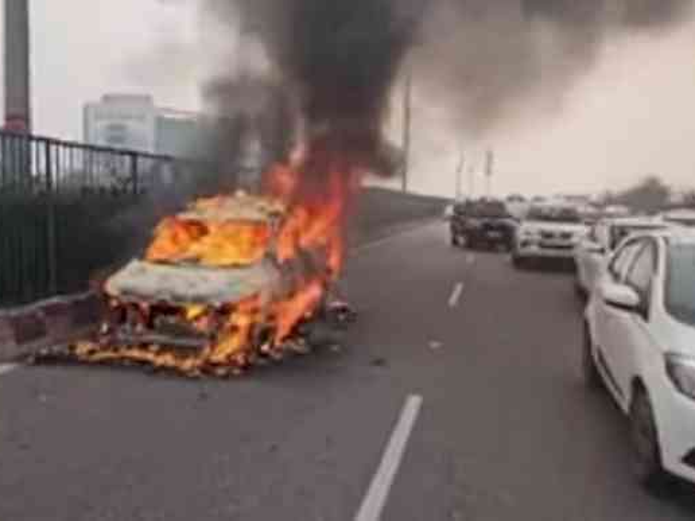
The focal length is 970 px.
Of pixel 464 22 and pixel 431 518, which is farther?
pixel 464 22

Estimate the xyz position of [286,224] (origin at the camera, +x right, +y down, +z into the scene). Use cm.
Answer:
(-70, -42, 1107)

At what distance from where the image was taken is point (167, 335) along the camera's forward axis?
8.89 metres

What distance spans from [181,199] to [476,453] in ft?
25.9

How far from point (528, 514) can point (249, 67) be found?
11.8 meters

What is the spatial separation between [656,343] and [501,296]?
10.4 m

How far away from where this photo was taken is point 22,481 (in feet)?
17.1

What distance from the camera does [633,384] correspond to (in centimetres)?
603

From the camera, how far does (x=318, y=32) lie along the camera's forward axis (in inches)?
602

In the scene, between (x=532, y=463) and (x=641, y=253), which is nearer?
(x=532, y=463)

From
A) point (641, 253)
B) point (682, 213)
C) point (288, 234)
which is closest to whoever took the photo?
point (641, 253)

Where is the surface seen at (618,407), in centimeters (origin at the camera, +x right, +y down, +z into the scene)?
(201, 109, 718)

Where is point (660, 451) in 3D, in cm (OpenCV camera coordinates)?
(170, 104, 526)

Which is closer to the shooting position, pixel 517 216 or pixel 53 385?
pixel 53 385

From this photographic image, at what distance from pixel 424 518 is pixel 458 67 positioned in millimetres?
12899

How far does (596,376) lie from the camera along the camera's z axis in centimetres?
822

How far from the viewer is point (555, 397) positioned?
315 inches

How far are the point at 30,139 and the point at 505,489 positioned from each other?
24.7ft

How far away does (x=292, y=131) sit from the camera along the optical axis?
15.9 m

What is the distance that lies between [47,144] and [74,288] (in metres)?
1.78

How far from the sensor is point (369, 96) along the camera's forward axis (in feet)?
53.0

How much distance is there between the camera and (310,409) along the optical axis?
23.9 feet

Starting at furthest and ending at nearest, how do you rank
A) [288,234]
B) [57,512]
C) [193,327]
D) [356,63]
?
[356,63], [288,234], [193,327], [57,512]
